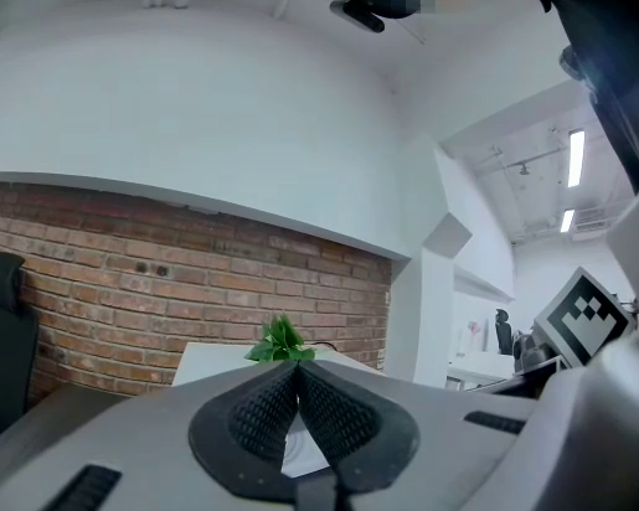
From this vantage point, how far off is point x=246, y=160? Depth: 54.5 centimeters.
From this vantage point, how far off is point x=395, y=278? Depth: 100.8 centimeters.
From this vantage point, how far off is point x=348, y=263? Depth: 88.0 centimeters.
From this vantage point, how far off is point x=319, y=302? Depth: 76.1 centimeters.
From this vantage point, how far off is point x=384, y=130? Depth: 106.7 centimeters.
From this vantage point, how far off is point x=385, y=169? Depth: 96.1 centimeters.
